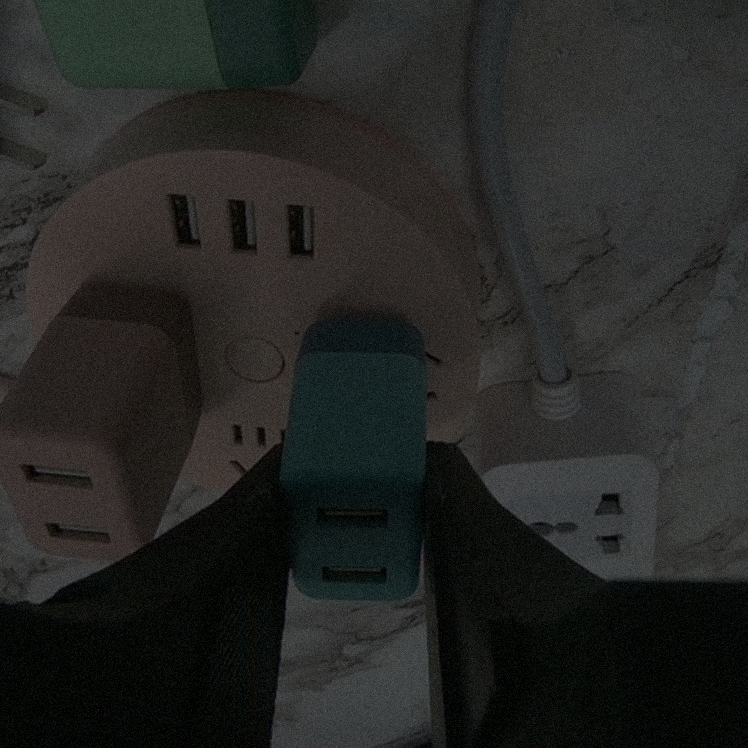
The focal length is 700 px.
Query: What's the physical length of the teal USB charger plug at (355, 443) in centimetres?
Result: 5.6 cm
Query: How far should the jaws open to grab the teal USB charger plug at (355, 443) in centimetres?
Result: 2.5 cm
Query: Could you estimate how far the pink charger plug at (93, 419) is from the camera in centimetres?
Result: 12.4 cm
